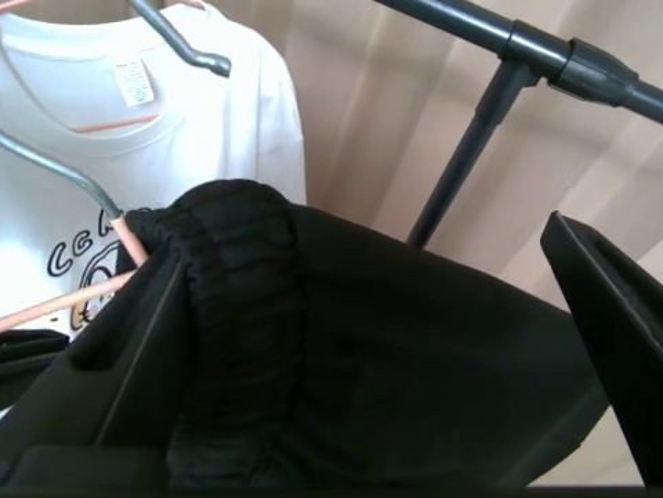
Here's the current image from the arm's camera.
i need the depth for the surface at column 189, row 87 46.0 cm, roughly.
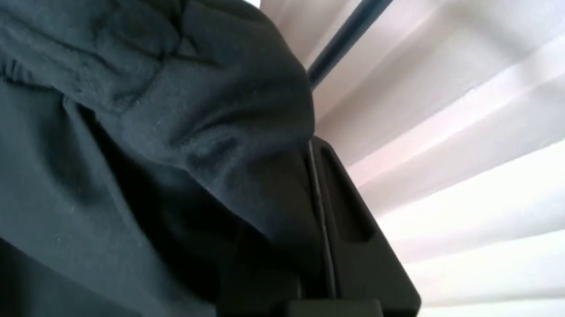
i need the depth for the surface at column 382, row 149 71.4 cm, roughly.
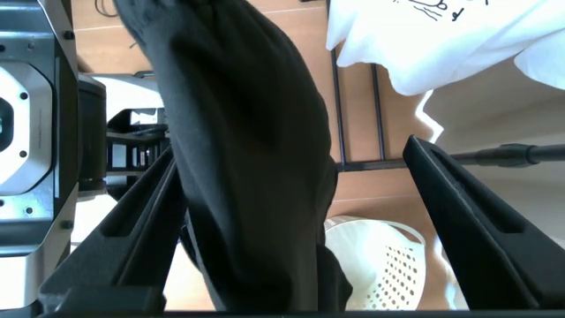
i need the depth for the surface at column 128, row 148 94.7 cm, roughly.
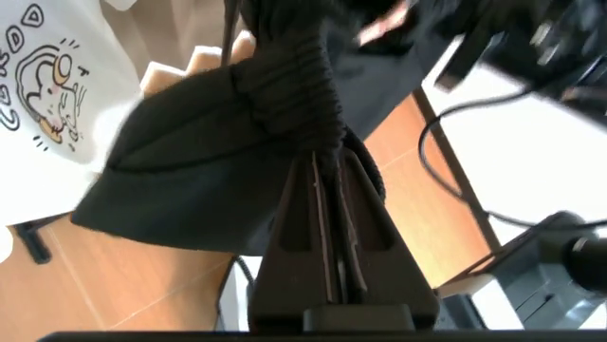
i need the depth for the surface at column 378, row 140 151.8 cm, roughly.
